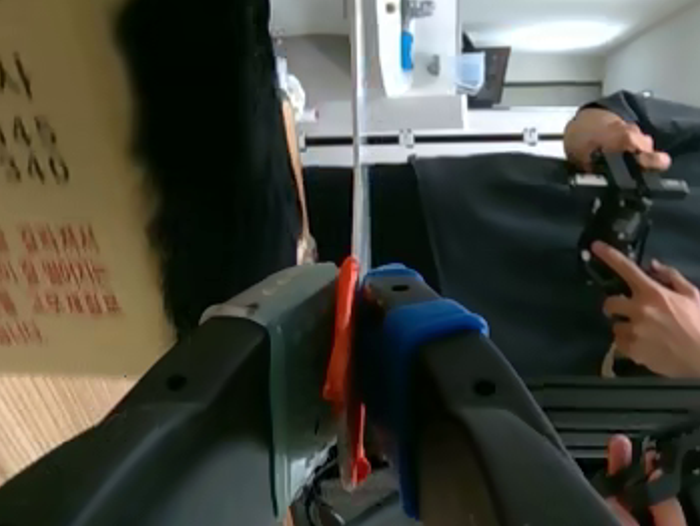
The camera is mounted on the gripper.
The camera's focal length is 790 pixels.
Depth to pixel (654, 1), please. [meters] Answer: 2.654 m.
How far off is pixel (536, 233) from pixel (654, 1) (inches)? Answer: 81.5 in.
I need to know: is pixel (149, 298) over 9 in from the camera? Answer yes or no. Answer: No.
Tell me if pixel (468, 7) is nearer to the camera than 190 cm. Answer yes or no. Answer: No.
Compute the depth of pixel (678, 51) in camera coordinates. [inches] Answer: 102.6 in.
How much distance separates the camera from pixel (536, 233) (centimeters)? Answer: 97.3 cm.
